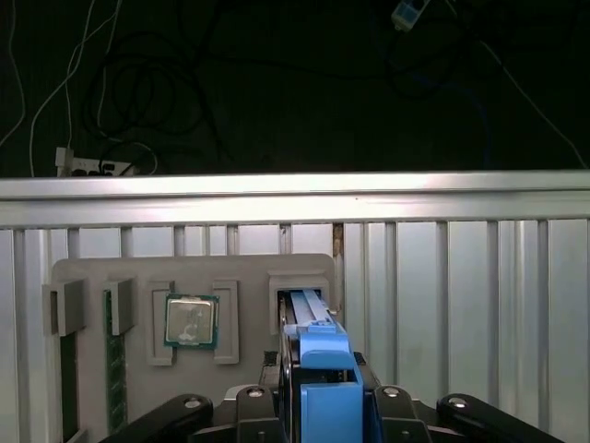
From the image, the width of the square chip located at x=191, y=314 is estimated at four centimetres.
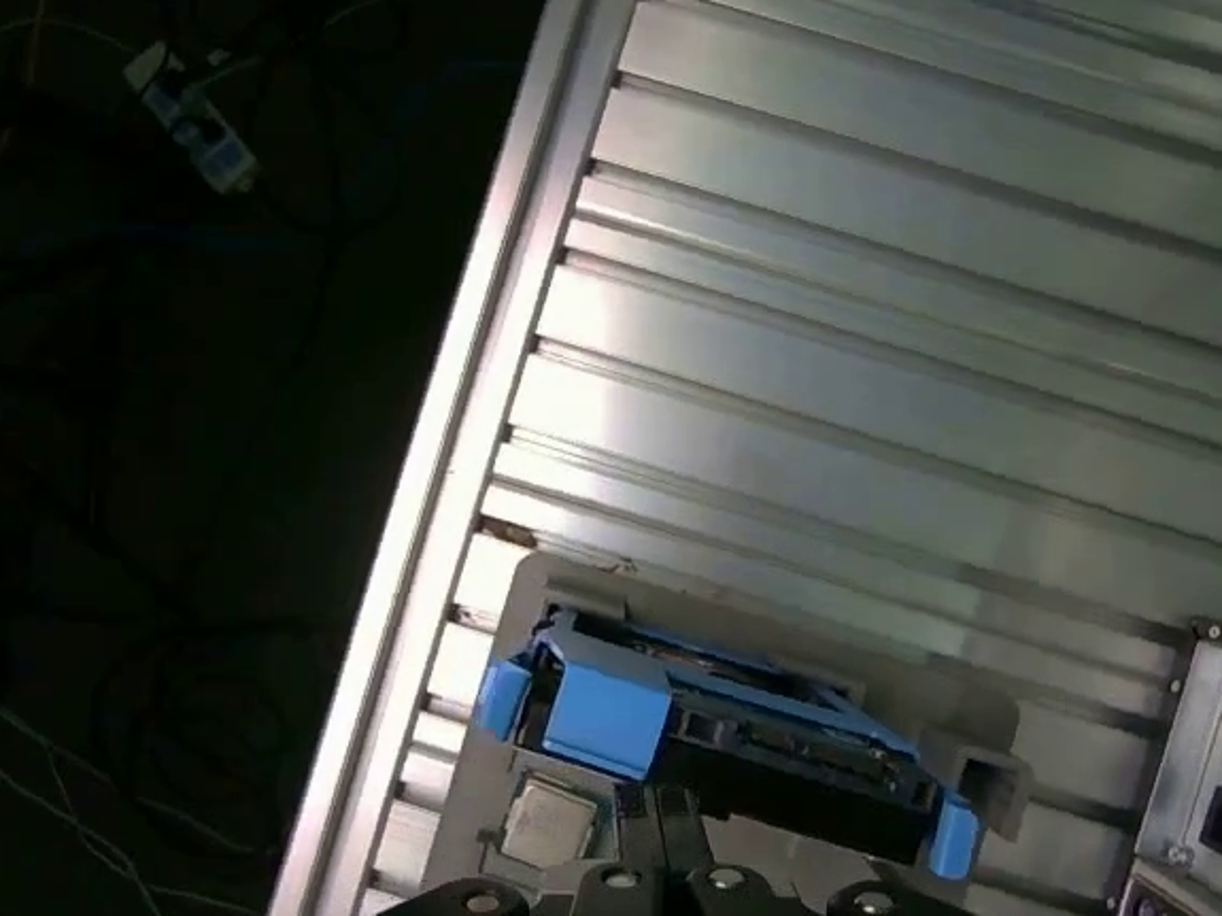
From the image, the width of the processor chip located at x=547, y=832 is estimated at three centimetres.
